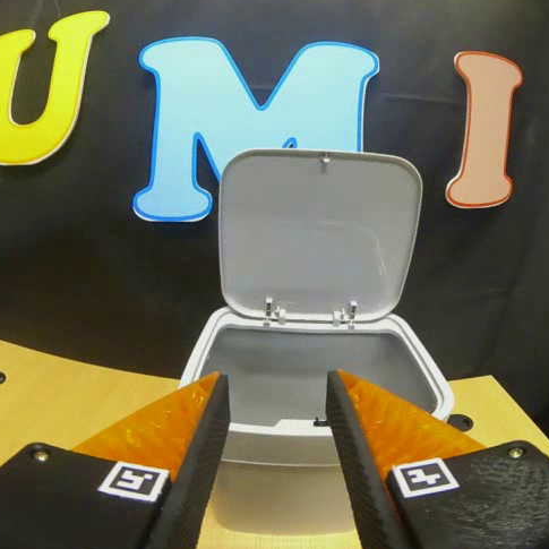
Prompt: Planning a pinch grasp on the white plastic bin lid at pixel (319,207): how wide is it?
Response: 18.9 cm

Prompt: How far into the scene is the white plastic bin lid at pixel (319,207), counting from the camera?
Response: 32.9 cm

